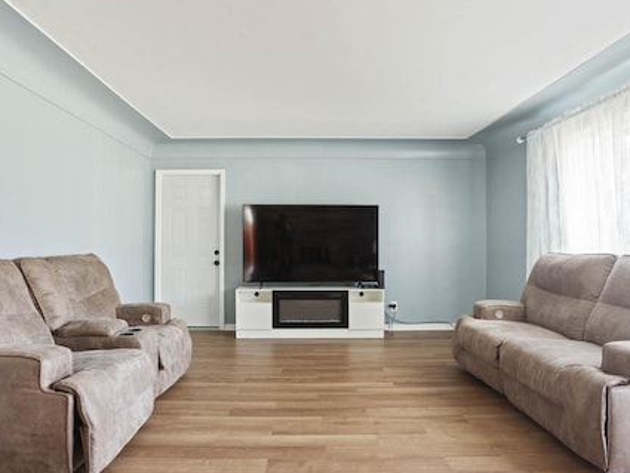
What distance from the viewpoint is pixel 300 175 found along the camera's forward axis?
18.9ft

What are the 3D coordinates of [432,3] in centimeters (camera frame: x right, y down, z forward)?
(65, -130, 243)

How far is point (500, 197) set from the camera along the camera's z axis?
550 centimetres

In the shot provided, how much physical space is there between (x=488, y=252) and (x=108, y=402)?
5124mm

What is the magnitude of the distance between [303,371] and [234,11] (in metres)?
2.84

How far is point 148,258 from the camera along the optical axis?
5.54 meters

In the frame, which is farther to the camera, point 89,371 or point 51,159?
point 51,159

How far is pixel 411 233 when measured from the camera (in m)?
5.84

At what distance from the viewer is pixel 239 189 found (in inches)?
225

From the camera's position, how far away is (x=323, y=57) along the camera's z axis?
10.2 feet

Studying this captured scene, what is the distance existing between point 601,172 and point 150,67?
3.71 meters

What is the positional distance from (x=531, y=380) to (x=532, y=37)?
217 cm

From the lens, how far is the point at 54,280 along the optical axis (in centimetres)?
293

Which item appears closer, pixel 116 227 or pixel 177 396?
pixel 177 396

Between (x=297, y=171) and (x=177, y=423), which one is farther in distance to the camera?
(x=297, y=171)

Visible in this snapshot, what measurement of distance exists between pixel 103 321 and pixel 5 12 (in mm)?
1954

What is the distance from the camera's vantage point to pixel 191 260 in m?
5.67

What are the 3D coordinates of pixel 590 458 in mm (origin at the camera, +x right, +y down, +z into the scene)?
(1312, 1062, 2025)

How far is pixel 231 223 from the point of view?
571cm

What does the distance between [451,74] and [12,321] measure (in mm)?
3487

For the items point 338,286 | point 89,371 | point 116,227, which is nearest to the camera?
point 89,371

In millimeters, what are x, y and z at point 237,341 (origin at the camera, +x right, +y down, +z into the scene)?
(-910, 1242, 4934)

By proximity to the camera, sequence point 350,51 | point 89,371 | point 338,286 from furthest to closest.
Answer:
1. point 338,286
2. point 350,51
3. point 89,371
